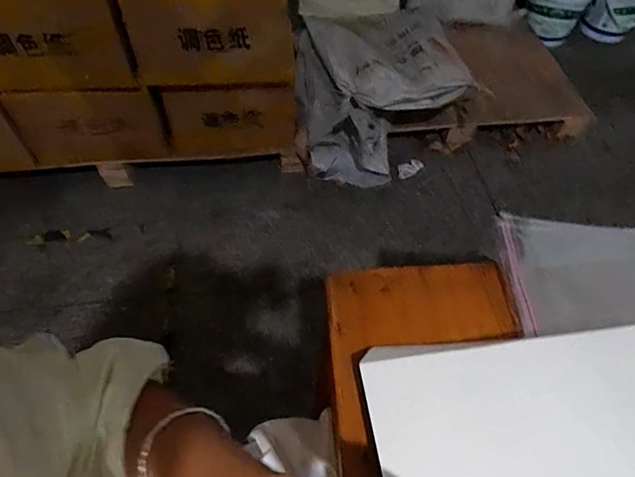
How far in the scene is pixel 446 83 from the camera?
1360 mm

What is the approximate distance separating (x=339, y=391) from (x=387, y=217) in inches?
51.01

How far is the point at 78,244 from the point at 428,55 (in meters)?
1.202

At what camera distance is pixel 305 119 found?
1.374 m

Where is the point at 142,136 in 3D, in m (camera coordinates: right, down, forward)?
(-0.522, -0.303, 1.357)

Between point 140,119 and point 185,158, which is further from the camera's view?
point 185,158

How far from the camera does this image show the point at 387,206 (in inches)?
64.24

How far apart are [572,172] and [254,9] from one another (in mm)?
1373

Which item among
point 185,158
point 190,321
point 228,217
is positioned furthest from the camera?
point 228,217

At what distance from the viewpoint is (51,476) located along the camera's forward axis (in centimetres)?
27.2

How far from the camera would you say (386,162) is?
59.80 inches

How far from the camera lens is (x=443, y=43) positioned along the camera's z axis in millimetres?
1495

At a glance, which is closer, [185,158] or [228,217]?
[185,158]

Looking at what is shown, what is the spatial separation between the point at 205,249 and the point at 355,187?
21.41 inches

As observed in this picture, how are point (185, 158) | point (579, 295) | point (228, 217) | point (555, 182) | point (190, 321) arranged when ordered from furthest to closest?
point (555, 182) > point (228, 217) > point (185, 158) > point (190, 321) > point (579, 295)

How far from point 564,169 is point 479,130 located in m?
0.442

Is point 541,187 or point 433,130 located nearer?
point 433,130

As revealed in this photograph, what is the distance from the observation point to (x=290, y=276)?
1317mm

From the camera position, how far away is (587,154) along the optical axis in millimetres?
1739

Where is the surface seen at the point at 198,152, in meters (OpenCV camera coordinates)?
(-0.378, -0.273, 1.450)

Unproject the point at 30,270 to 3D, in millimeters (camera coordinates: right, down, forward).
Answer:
(-806, 89, 1282)

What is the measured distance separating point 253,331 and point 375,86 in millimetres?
771

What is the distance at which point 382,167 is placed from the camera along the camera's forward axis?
1.529 meters
